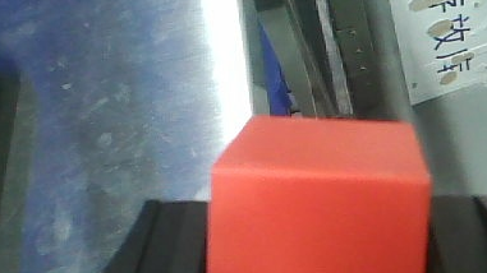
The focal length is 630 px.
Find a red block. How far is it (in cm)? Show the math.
Position in the image: (320, 203)
Opposite edges: (209, 239), (425, 253)
Size in pixels = √((425 - 209)² + (253 - 239)²) = 216 px
Real size ≈ 3.1 cm
Distance = focal length · real size / size in pixels = 630 · 3.1 / 216 = 9.0 cm
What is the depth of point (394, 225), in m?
0.091
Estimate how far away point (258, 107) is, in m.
0.300
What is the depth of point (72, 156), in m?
0.303
